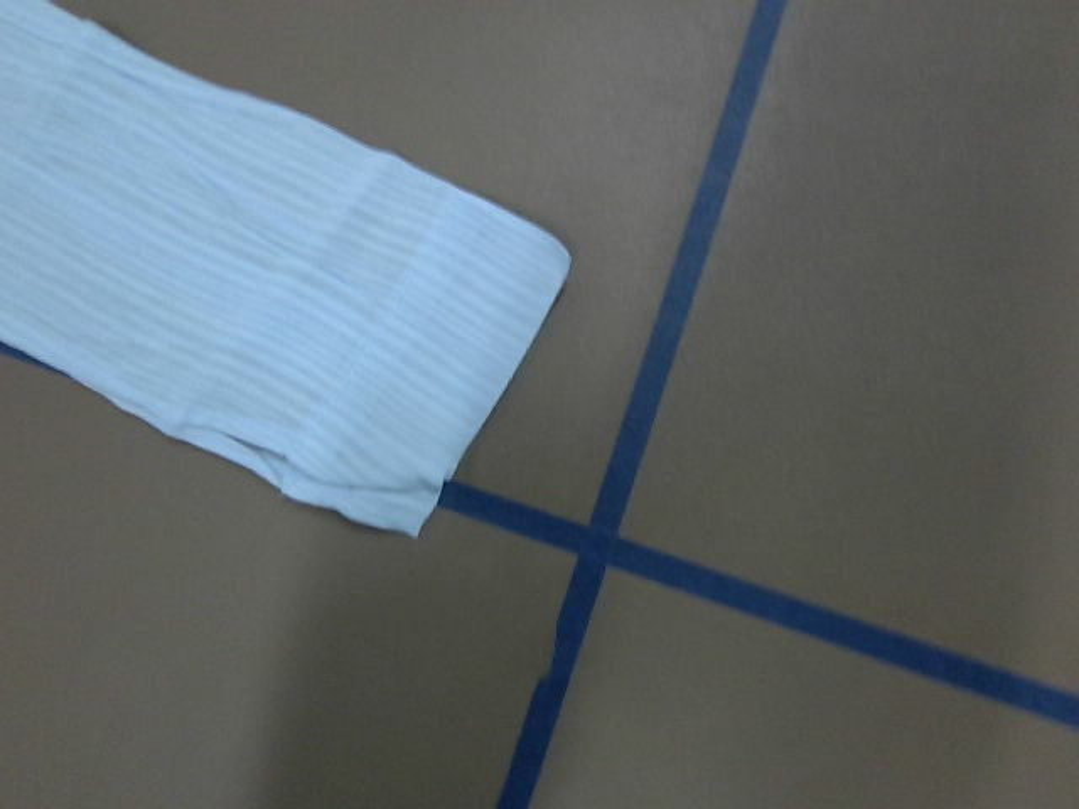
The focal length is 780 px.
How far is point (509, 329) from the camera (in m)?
0.269
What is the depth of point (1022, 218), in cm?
26.1
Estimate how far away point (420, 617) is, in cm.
26.2
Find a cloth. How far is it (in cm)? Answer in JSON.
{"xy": [312, 310], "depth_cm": 27.6}
